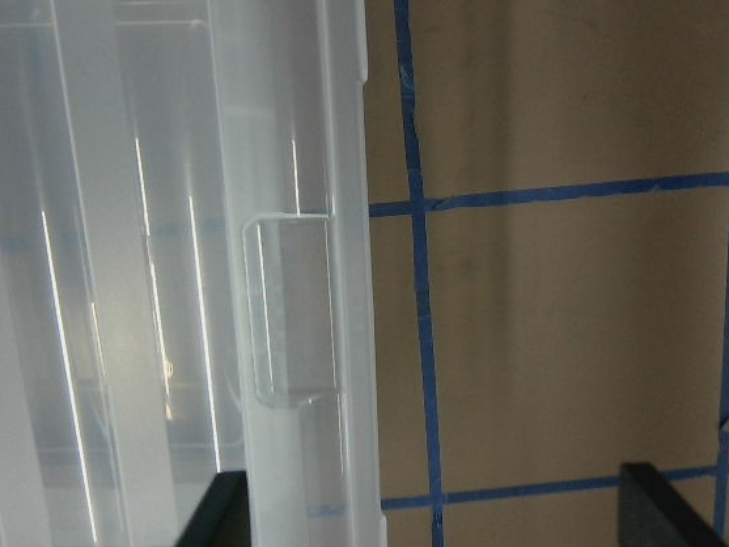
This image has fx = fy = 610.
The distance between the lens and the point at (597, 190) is 0.44 m.
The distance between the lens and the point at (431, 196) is 0.44 m.
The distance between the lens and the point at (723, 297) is 0.46 m.
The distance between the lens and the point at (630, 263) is 0.45 m.
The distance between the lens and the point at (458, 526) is 0.50 m.
